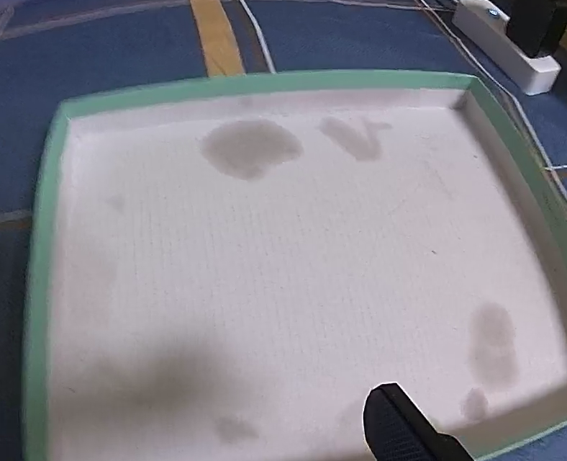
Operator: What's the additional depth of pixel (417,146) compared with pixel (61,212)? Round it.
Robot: 6 centimeters
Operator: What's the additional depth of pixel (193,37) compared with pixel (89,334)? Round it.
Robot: 14 centimeters
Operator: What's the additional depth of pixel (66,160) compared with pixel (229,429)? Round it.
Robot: 6 centimeters
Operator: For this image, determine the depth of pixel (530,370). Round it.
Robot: 21 centimeters
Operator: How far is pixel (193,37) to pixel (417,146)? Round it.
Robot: 19 centimeters
